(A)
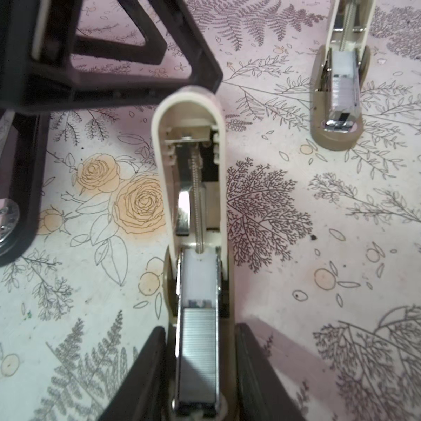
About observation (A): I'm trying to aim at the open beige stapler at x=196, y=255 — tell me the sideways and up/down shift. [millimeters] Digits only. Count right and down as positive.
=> [-1, -30]
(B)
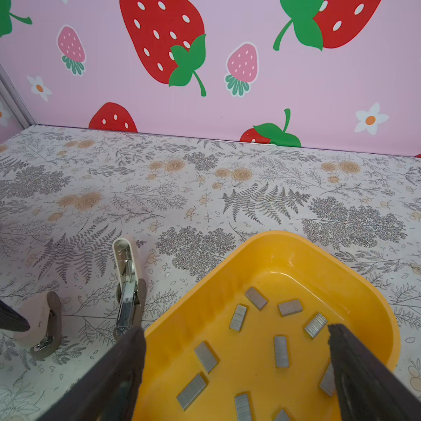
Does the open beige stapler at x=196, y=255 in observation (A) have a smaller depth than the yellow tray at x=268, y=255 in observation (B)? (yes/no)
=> yes
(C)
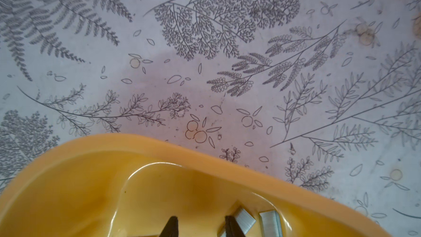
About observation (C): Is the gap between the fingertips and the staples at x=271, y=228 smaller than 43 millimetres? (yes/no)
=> no
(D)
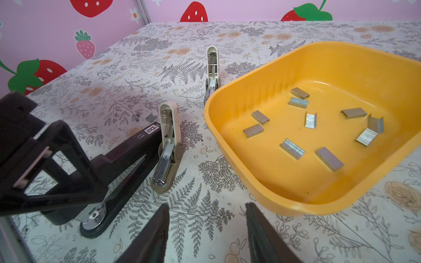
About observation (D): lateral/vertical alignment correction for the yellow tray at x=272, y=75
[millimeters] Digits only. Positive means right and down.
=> [104, -52]
